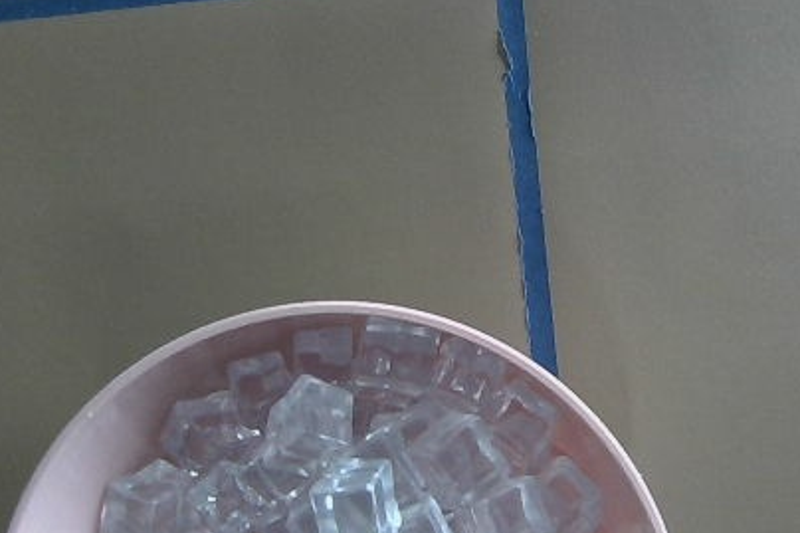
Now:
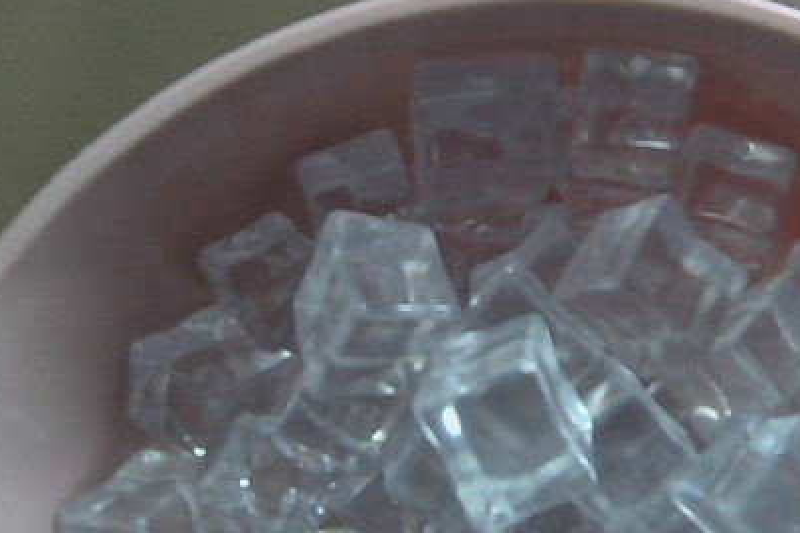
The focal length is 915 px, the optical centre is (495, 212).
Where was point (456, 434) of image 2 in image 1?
[329, 509]
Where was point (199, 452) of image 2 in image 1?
[193, 474]
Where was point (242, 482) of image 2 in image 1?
[211, 497]
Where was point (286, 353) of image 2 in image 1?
[256, 432]
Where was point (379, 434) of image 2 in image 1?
[293, 493]
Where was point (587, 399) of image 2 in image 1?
[404, 510]
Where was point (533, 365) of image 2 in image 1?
[372, 487]
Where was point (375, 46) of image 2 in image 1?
[348, 312]
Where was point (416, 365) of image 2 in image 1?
[323, 464]
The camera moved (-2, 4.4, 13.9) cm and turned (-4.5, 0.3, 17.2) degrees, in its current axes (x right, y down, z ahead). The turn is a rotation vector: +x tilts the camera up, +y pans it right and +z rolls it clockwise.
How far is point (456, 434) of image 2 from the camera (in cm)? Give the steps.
Same point in image 1: (329, 509)
Lens distortion: small
Without the rotation = (329, 509) rotated by (4.5, -0.3, -17.2) degrees = (411, 468)
Parallax in x = 411 - 456 = -45 px
Pixels from centre = 411 - 495 = -84 px
Depth = (focal length · move right - pixels from centre · move ahead) / parallax = (915 · (-2) - (-84) · 13.9) / (-45) = (-1830 - (-1167.6)) / (-45) = -662.4 / (-45) = 14.7 cm
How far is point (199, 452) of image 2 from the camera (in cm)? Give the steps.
Same point in image 1: (193, 474)
Lens distortion: small
Without the rotation = (193, 474) rotated by (4.5, -0.3, -17.2) degrees = (273, 475)
Parallax in x = 273 - 199 = 74 px
Pixels from centre = 273 - 495 = -222 px
Depth = (focal length · move right - pixels from centre · move ahead) / parallax = (915 · (-2) - (-222) · 13.9) / 74 = (-1830 - (-3085.8)) / 74 = 1255.8 / 74 = 17.0 cm
